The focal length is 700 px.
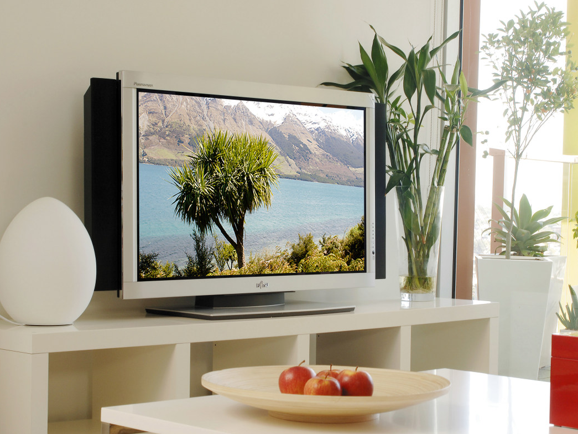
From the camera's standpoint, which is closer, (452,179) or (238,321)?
(238,321)

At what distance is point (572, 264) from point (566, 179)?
408 mm

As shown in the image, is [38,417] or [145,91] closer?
[38,417]

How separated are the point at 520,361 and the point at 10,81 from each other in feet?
8.57

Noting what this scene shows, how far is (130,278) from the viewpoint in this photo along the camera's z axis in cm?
237

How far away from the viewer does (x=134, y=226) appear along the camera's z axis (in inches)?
93.7

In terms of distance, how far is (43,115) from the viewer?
8.17 ft

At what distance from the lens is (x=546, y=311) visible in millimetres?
3335

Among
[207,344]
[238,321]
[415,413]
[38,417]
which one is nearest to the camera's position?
[415,413]

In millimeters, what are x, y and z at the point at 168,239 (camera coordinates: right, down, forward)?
(-422, 81, 2455)

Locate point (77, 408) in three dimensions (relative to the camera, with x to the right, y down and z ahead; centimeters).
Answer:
(-76, 69, 252)

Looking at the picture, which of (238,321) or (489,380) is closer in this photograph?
(489,380)

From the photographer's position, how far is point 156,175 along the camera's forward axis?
8.02 ft

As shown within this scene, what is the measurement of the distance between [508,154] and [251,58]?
1432 mm

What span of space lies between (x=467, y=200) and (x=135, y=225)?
2.03m

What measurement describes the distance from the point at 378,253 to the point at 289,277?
0.48m

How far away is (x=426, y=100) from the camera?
144 inches

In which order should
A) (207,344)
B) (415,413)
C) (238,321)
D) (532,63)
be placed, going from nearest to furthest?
(415,413), (238,321), (207,344), (532,63)

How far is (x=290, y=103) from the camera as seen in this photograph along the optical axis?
2775 mm

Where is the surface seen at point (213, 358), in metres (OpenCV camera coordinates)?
(-0.28, 0.53, 2.63)

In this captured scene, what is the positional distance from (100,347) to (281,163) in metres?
1.05

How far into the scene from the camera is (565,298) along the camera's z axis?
327cm

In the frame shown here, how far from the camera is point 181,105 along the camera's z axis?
251cm
